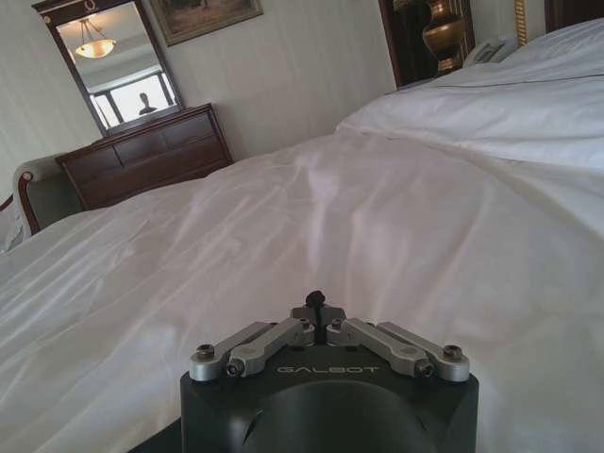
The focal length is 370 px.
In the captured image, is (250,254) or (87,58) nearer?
(250,254)

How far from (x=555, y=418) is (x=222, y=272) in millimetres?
361

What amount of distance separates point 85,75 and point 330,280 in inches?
126.72

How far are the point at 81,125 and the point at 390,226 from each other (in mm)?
3255

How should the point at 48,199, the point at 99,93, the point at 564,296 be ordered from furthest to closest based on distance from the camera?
the point at 99,93
the point at 48,199
the point at 564,296

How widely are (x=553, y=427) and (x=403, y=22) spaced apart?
3384 mm

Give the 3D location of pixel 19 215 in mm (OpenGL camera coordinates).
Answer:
(-1879, 92, -2466)

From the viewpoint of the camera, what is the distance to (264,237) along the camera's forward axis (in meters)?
0.53

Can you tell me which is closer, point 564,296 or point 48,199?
point 564,296

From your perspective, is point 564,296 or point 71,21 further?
point 71,21

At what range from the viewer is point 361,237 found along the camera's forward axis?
435mm

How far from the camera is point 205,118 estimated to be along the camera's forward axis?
8.707 feet

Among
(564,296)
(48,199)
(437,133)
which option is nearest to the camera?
(564,296)

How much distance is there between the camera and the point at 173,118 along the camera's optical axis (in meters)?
2.62

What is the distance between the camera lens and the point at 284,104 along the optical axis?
318.1 centimetres

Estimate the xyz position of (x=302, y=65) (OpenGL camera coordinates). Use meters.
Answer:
(0.039, 1.384, -3.107)

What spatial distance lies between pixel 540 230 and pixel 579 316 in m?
0.12

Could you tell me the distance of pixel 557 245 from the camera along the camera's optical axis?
308 mm

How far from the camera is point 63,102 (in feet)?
9.49

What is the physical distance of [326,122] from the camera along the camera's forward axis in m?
3.28

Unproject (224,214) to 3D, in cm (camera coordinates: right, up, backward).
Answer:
(-14.1, 2.8, -70.8)

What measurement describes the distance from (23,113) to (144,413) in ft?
11.36

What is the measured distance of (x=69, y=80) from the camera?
2.85m
